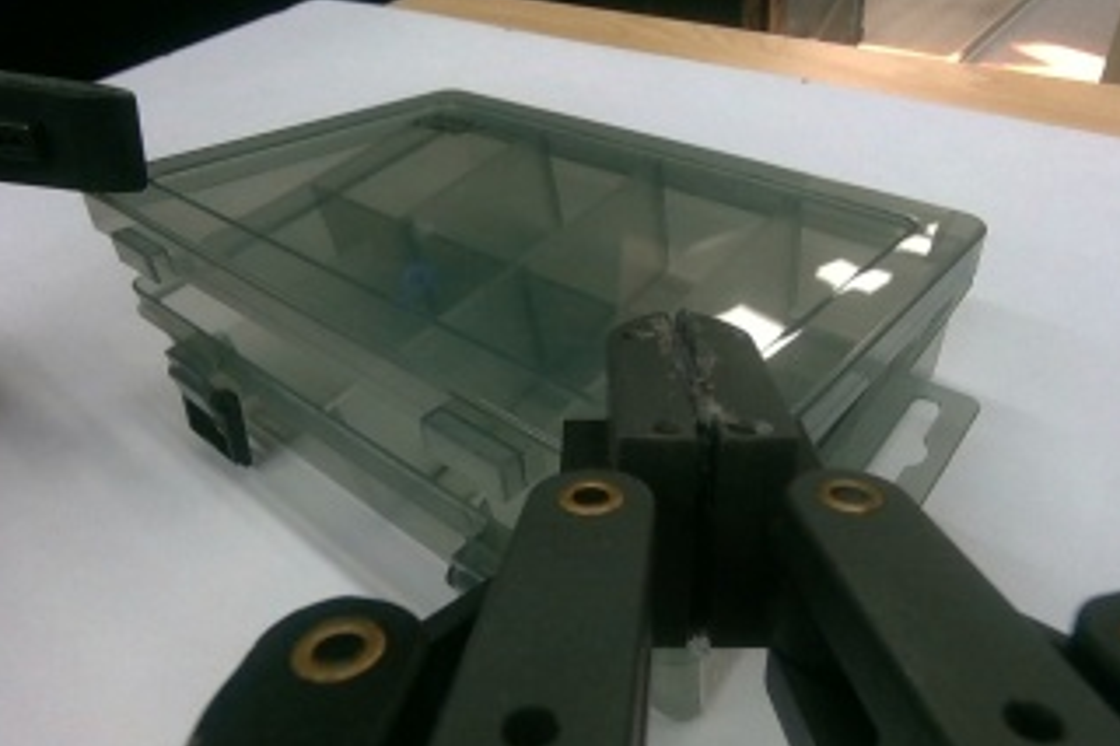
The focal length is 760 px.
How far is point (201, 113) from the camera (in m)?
0.427
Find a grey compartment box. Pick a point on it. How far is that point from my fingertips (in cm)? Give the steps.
Where the fingertips would meet: pixel (678, 439), depth ~ 11.2 cm
Grey compartment box: pixel (393, 257), depth ~ 22.2 cm
Forward = object depth - fingertip depth = 22.2 - 11.2 = 11.0 cm
Right of the fingertips ~ -7.4 cm
Down from the fingertips ~ -4.7 cm
Distance = sqrt(forward**2 + right**2 + down**2) = sqrt(11.0**2 + (-7.4)**2 + (-4.7)**2) = 14.1 cm
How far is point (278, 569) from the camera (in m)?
0.193
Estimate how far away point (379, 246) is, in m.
0.225
